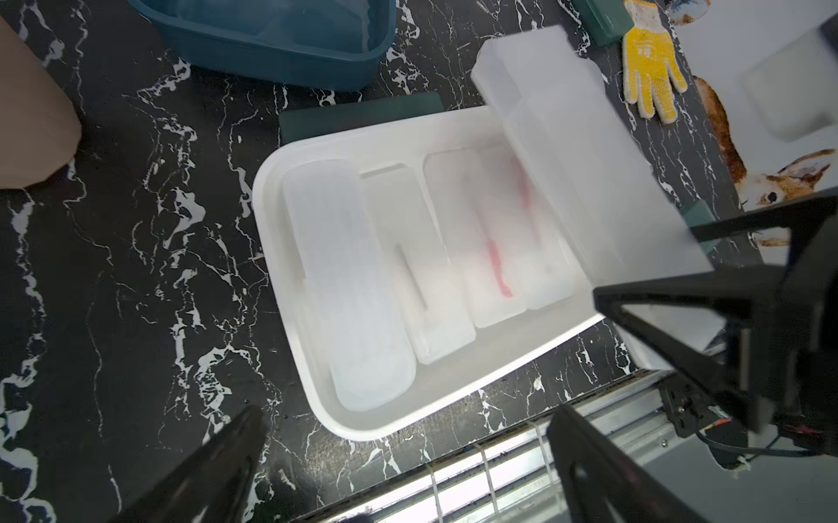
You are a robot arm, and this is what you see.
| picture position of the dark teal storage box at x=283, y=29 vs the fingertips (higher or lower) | higher |
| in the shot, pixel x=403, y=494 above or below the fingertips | below |
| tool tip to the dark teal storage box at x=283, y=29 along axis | 37 centimetres |
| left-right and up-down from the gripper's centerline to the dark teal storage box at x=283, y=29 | 15 centimetres to the left, 16 centimetres up |
